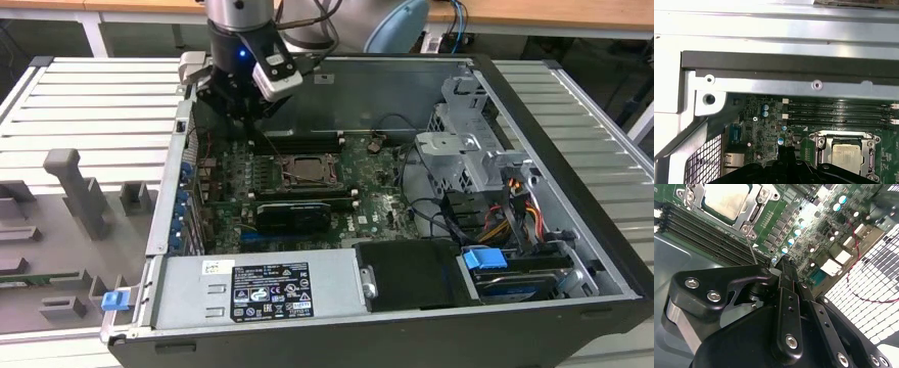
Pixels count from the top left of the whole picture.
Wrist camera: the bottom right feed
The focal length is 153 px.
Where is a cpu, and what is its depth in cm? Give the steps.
Pixel: (726, 199)
Edges: (704, 202), (743, 202)
Apparent size = 743 - 704 = 39 px
True size ~ 4.4 cm
Depth = focal length * true size / apparent size = 153 * 4.4 / 39 = 17.3 cm
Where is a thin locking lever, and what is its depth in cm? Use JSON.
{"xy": [751, 249], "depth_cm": 20.5}
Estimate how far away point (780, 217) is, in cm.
18.5
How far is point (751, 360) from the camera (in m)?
0.055
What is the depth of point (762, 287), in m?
0.108
